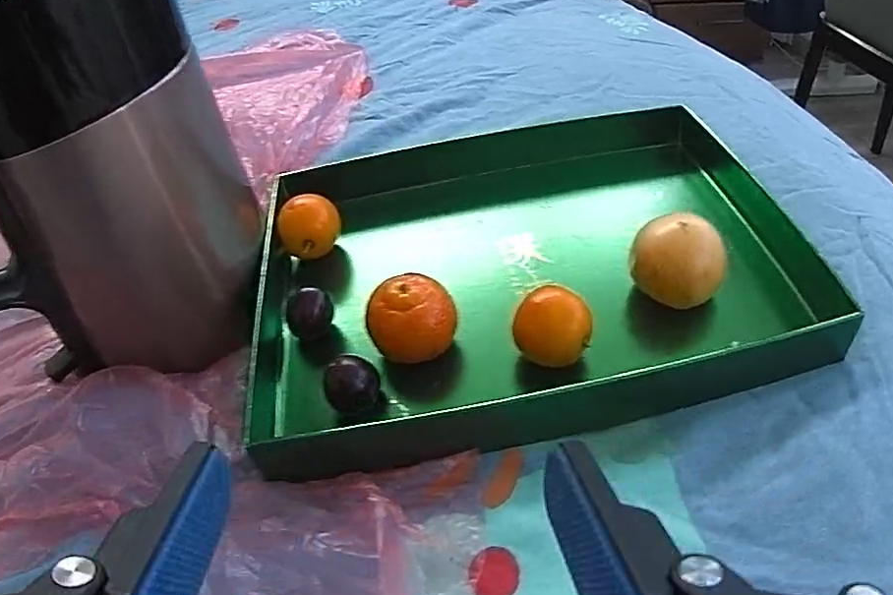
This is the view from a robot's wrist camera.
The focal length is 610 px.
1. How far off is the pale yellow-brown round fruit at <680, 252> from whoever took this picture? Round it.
27 cm
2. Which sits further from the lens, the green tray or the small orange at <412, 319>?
The green tray
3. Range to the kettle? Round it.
22 cm
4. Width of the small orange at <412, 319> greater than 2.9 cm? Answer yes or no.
Yes
